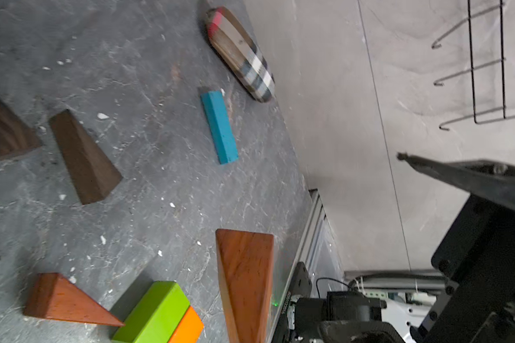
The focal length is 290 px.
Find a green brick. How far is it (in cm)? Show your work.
Pixel: (141, 339)
Endpoints: (133, 309), (171, 334)
Span in the image = √((171 - 133)² + (334 - 309)²) = 45 px
Real span ≈ 3.8 cm
Depth = focal length · real span / span in the image = 290 · 3.8 / 45 = 24.5 cm
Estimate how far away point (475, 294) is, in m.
0.169
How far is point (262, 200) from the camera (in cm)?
48.4
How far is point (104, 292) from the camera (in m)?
0.237
